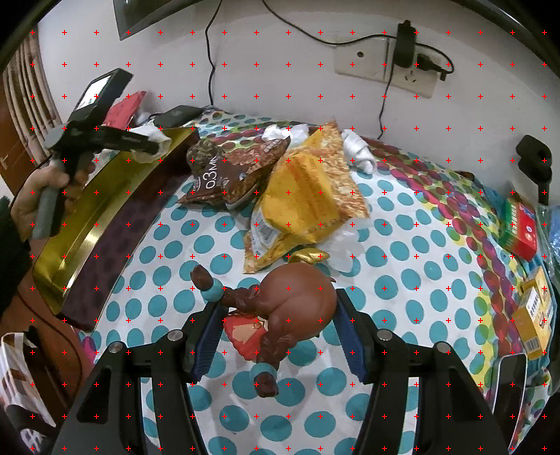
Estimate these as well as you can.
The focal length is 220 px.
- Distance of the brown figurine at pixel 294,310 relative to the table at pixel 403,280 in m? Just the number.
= 0.147
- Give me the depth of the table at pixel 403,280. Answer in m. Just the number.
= 0.184
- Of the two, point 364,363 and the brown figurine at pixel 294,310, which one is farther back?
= brown figurine at pixel 294,310
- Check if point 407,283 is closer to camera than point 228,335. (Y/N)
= N
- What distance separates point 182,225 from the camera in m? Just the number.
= 0.243
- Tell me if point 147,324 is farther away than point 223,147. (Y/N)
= N
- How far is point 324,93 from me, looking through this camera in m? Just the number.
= 0.322
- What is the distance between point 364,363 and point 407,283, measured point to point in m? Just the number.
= 0.153
